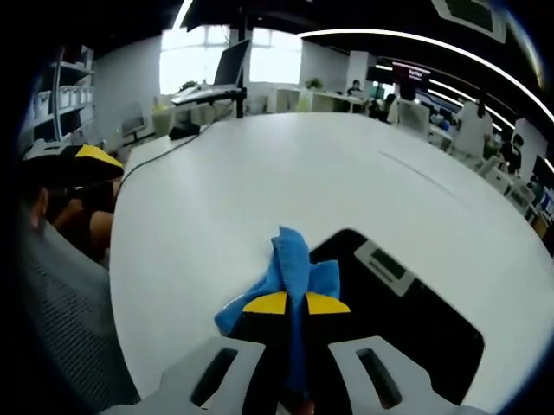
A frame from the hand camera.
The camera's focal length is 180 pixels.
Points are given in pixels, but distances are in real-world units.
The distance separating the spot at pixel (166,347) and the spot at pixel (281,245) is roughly 4.8 in.
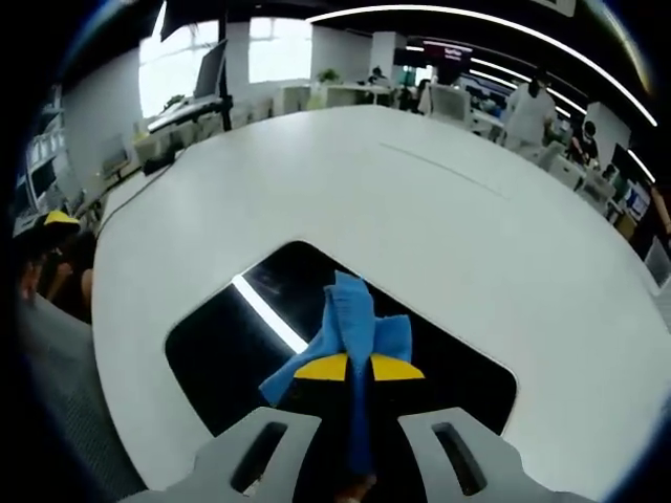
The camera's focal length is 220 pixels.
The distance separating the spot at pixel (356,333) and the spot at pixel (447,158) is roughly 17.8 in.
